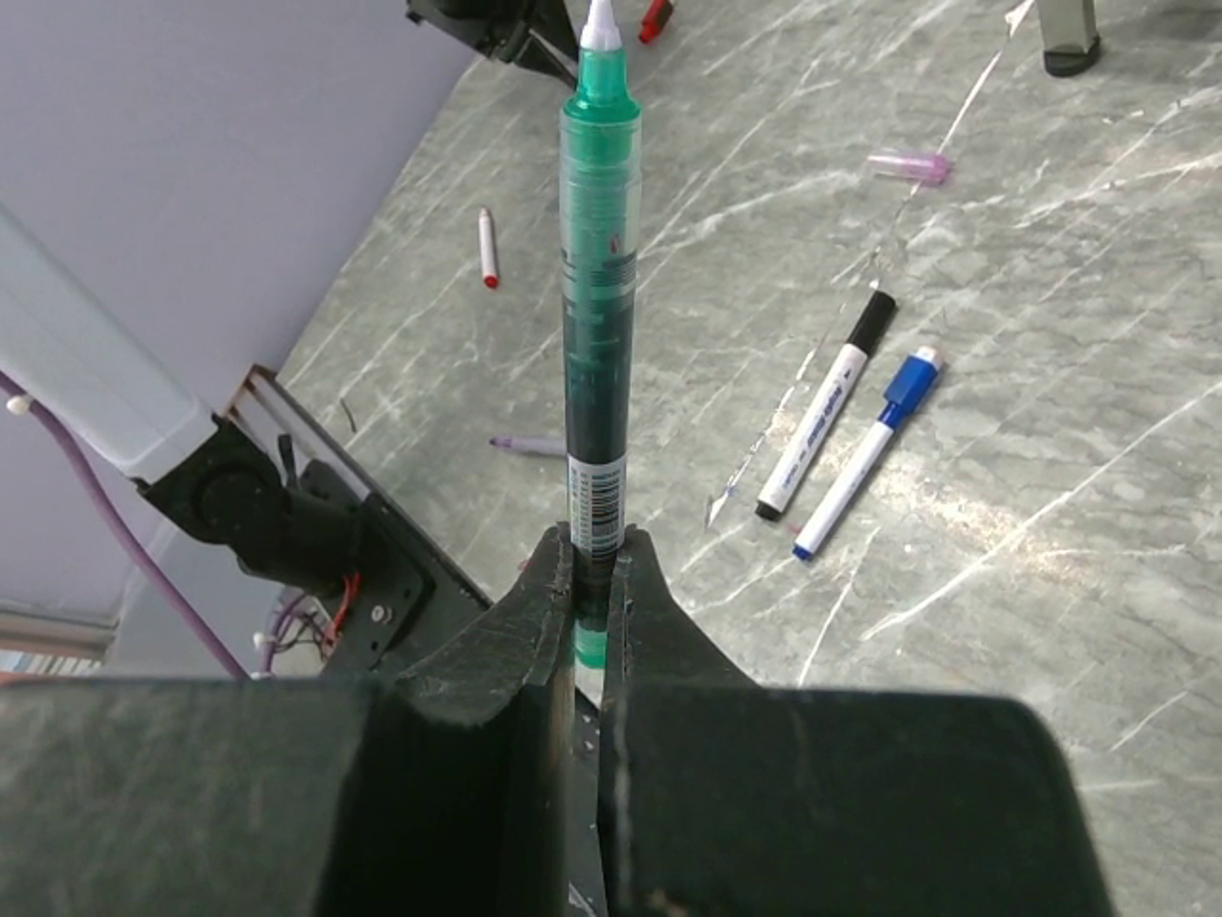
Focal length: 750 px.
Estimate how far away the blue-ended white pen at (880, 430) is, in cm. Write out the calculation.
Physical size: about 11.0 cm
Opposite edges: (796, 556), (934, 350)
Size in the image = sqrt((934 - 796)^2 + (556 - 350)^2) = 248 px
Distance from the camera = focal length * physical size / size in the image = 750 * 11.0 / 248 = 33.3 cm
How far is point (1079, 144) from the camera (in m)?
0.338
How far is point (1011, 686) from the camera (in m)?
0.279
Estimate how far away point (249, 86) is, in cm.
63.6
